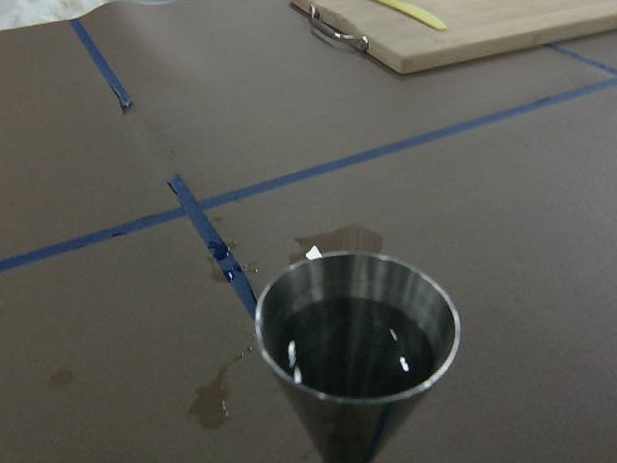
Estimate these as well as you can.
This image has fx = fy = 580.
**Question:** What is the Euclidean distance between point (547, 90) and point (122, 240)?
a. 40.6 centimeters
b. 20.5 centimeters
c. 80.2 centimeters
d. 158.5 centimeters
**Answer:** a.

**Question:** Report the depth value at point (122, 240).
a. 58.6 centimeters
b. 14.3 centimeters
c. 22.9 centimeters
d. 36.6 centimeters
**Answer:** d.

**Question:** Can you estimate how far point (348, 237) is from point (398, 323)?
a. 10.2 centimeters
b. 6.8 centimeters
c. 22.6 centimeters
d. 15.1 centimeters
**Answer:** c.

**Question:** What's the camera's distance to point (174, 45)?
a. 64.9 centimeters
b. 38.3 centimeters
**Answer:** a.

